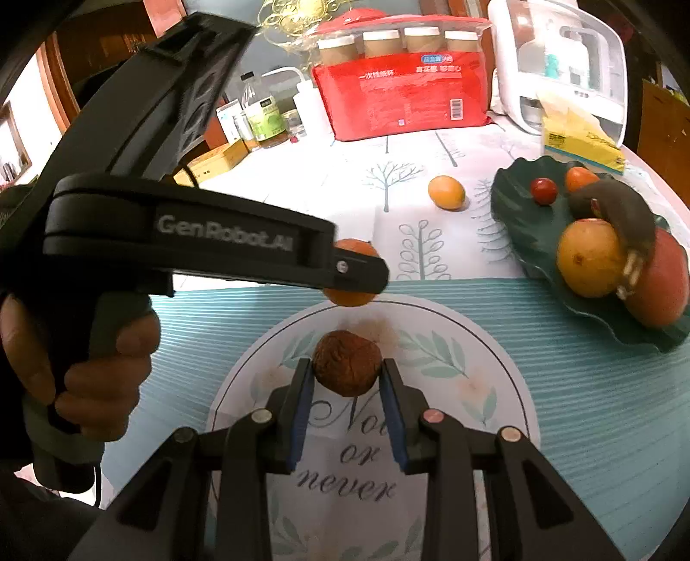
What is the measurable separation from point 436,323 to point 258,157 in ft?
1.72

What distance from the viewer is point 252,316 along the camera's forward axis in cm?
20.1

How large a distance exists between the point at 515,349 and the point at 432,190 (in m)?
0.15

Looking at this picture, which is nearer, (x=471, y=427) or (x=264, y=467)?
(x=264, y=467)

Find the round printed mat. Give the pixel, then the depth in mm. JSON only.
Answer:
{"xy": [495, 388], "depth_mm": 122}

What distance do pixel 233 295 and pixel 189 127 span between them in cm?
15.7

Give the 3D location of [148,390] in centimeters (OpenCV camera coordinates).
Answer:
(-18.1, 8.5, 18.0)

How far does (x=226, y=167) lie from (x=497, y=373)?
0.60 meters

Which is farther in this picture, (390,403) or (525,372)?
(525,372)

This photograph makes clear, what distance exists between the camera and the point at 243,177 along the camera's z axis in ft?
1.41

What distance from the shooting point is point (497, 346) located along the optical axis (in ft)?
0.45

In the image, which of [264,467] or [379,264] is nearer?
[264,467]

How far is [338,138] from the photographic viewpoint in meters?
0.41

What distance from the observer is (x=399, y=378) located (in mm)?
98

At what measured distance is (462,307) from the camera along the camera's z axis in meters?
0.16

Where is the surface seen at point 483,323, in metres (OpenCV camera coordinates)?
(0.086, 0.017, 0.148)

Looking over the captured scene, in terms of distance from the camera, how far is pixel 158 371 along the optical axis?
191mm

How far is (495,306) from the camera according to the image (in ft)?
0.50
